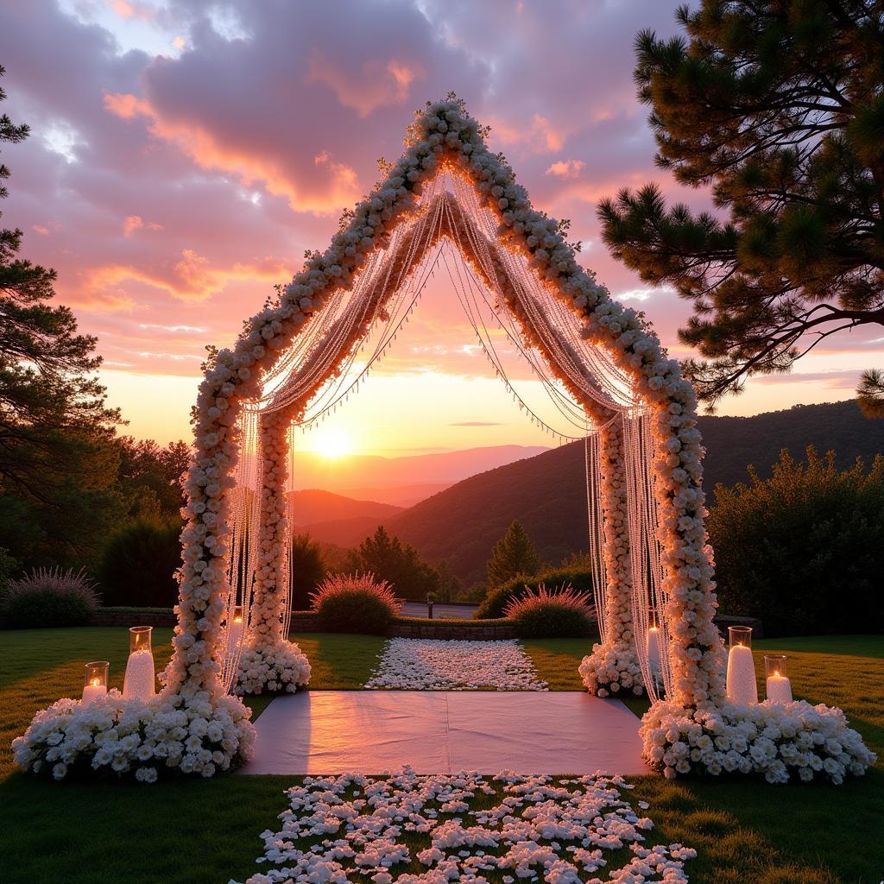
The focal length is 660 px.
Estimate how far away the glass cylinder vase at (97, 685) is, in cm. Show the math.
Edges: (96, 661), (94, 701)
Real size ≈ 31.7 cm
Apparent size = √((96 − 94)² + (701 − 661)²) = 40 px
Distance = focal length × real size ÷ apparent size = 660 × 31.7 ÷ 40 = 523.0 cm
